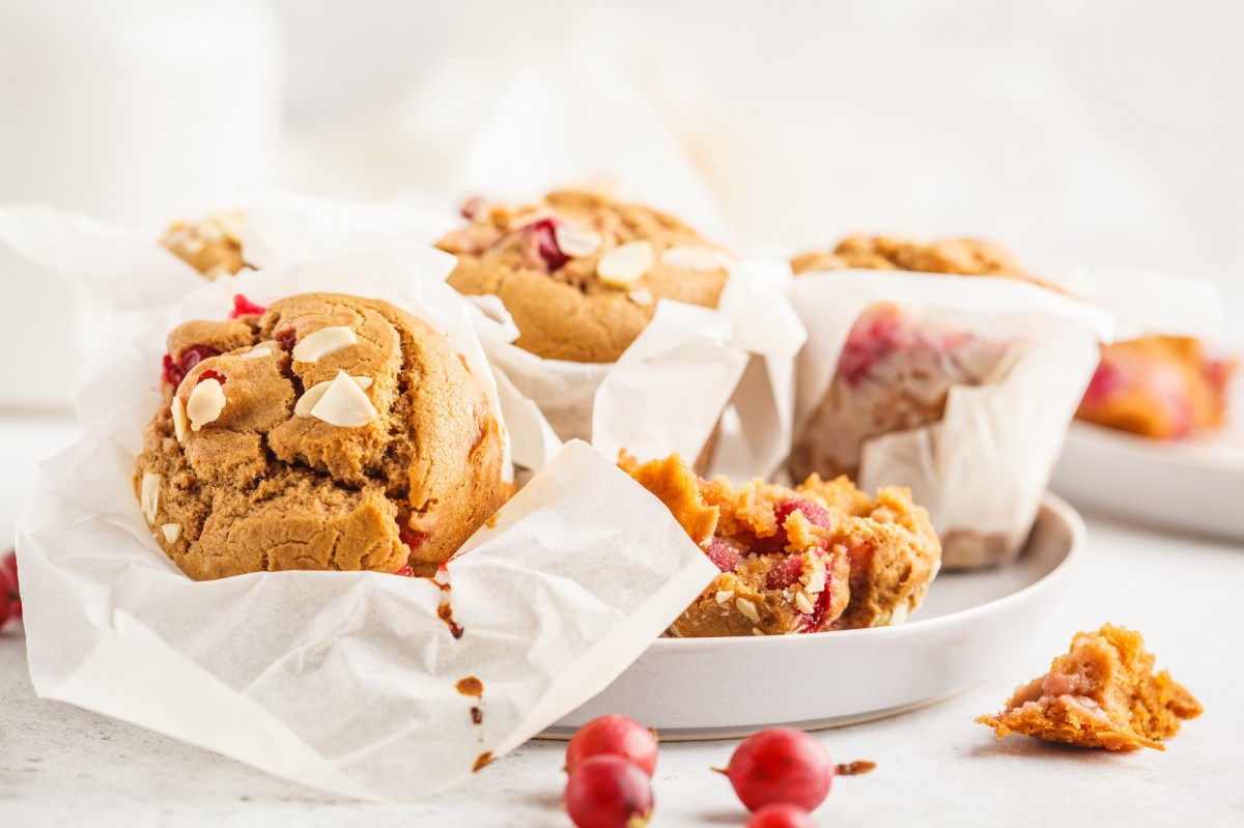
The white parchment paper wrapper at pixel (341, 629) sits 0.383m from the camera.
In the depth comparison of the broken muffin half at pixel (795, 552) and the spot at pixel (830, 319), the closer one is the broken muffin half at pixel (795, 552).
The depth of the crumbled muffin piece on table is 0.411m.
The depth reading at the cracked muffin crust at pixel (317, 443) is 0.394m.
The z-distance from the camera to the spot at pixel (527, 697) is 0.375m.
